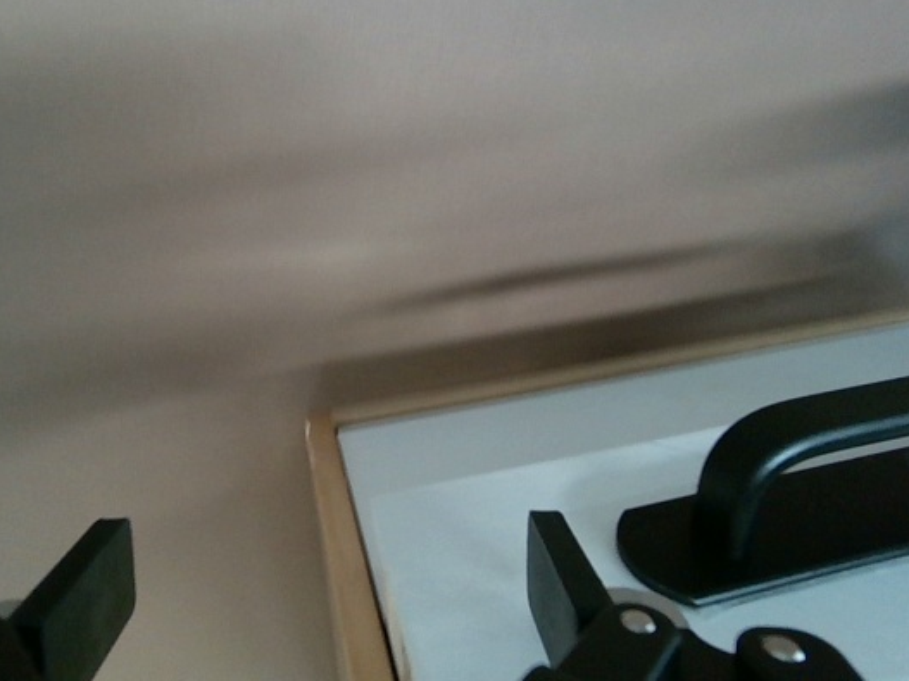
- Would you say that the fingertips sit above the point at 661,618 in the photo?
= yes
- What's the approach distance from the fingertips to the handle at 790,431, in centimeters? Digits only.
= 4.0
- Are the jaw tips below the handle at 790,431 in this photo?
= yes
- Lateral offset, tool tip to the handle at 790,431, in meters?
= right by 0.137
